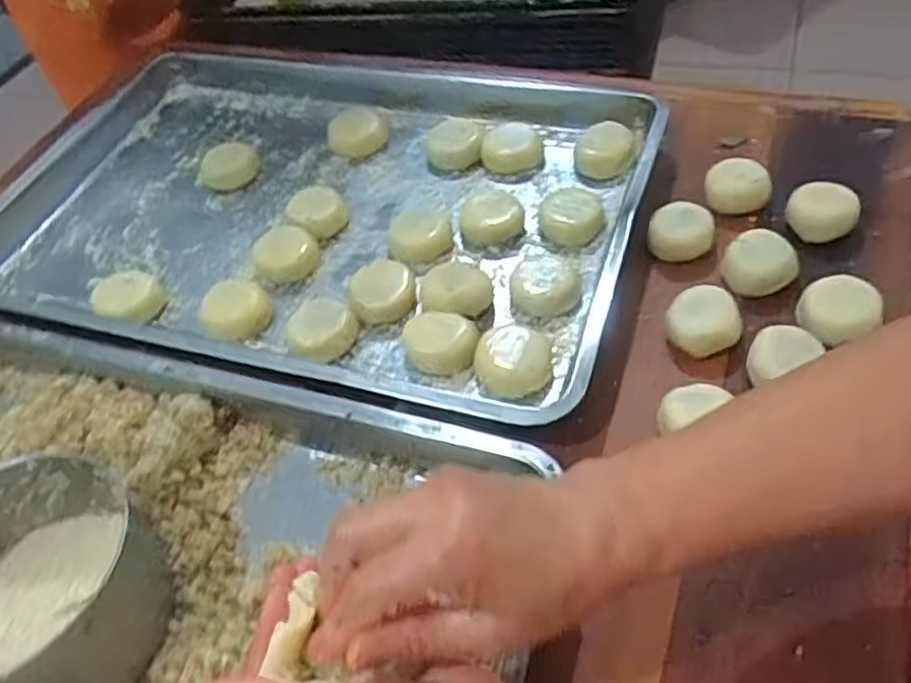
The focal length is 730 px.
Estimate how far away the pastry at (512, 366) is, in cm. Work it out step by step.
Endpoints: (473, 362), (552, 362)
Actual size ≈ 5.8 cm
Apparent size = 552 − 473 = 79 px
Distance = focal length × actual size ÷ apparent size = 730 × 5.8 ÷ 79 = 53.6 cm
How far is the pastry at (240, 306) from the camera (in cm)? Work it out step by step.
Endpoints: (199, 309), (272, 309)
Actual size ≈ 6.0 cm
Apparent size = 272 − 199 = 73 px
Distance = focal length × actual size ÷ apparent size = 730 × 6.0 ÷ 73 = 60.0 cm
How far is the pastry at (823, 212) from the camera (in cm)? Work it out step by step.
Endpoints: (784, 212), (860, 212)
Actual size ≈ 6.2 cm
Apparent size = 860 − 784 = 76 px
Distance = focal length × actual size ÷ apparent size = 730 × 6.2 ÷ 76 = 59.6 cm
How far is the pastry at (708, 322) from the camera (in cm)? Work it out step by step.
Endpoints: (664, 321), (742, 322)
Actual size ≈ 5.9 cm
Apparent size = √((742 − 664)² + (322 − 321)²) = 78 px
Distance = focal length × actual size ÷ apparent size = 730 × 5.9 ÷ 78 = 55.2 cm
